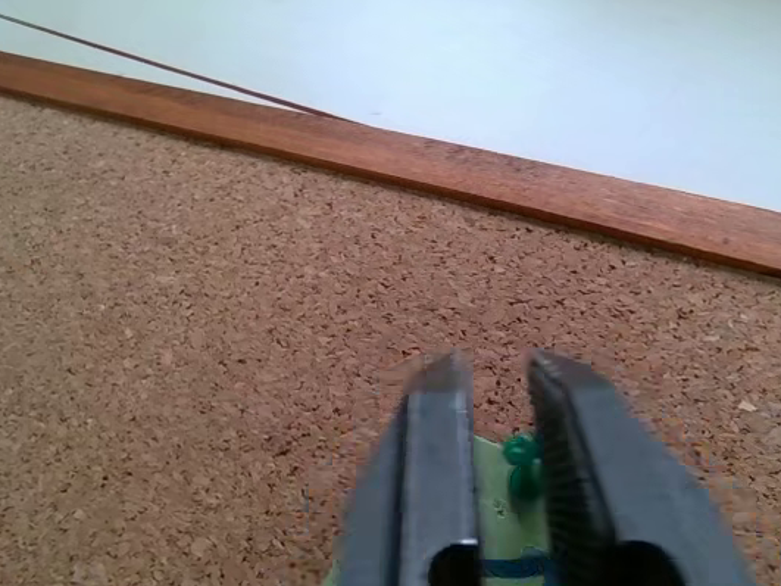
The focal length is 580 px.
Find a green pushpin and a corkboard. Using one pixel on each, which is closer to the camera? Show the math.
Green pushpin: at (519, 451), depth ≈ 10.4 cm
Corkboard: at (193, 321), depth ≈ 13.3 cm
Comparison: 10.4 < 13.3
Answer: green pushpin
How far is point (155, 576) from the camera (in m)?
0.101
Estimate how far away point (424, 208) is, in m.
0.147
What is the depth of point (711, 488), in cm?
10.1
